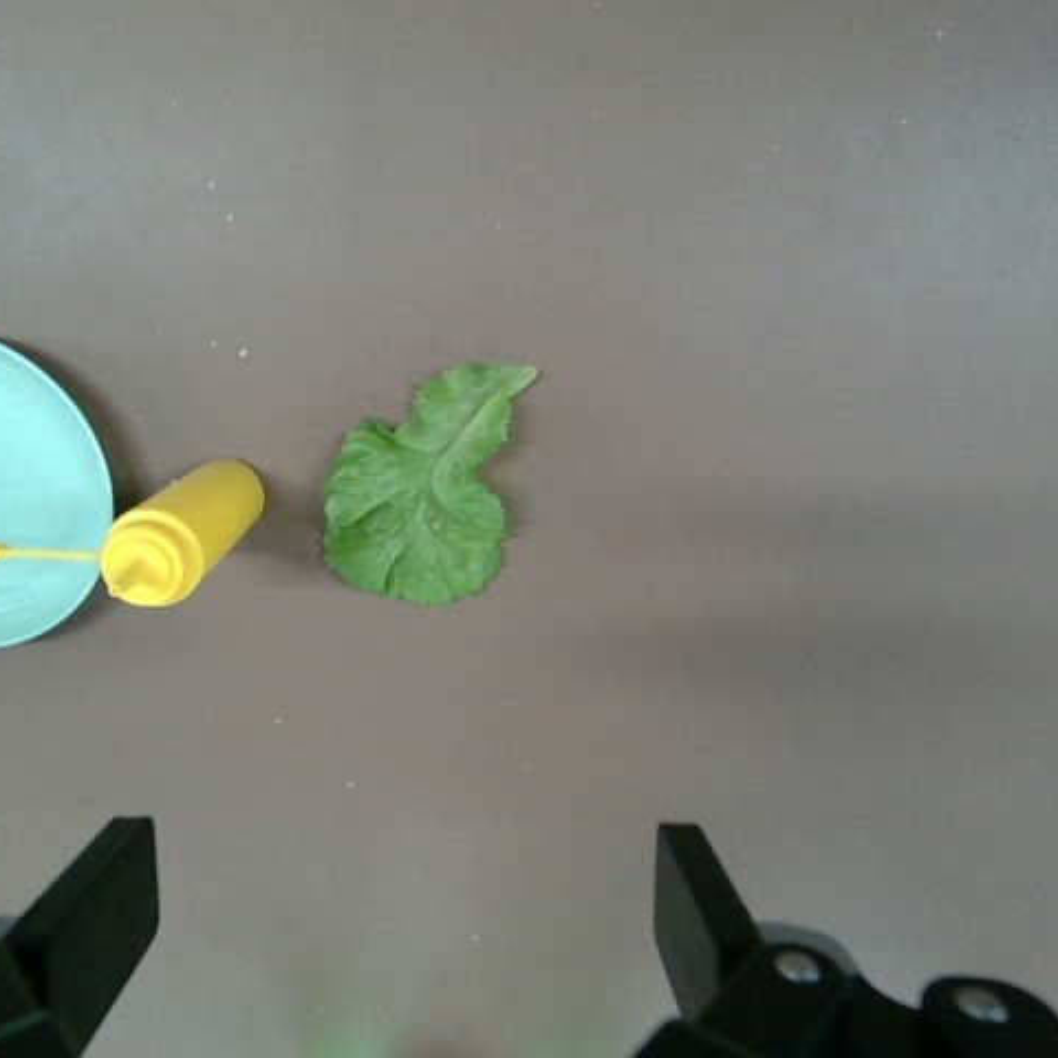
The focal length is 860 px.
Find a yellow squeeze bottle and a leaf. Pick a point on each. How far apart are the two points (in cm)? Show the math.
Yellow squeeze bottle: pixel (168, 541), depth ~ 38.8 cm
Leaf: pixel (413, 530), depth ~ 52.9 cm
Difference across the image ~ 10.2 cm
Depth difference = 52.9 - 38.8 = 14.1 cm
Distance = sqrt(difference across the image**2 + depth difference**2) = sqrt(10.2**2 + 14.1**2) = 17.4 cm
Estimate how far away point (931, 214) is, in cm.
48.7
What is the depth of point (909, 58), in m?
0.466
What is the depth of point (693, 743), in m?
0.577
